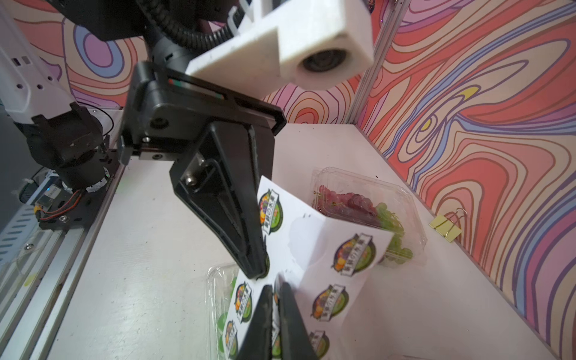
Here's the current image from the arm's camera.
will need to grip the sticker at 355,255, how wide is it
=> The sticker at 355,255: about 2.0 cm.
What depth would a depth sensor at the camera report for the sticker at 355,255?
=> 8.8 cm, roughly.
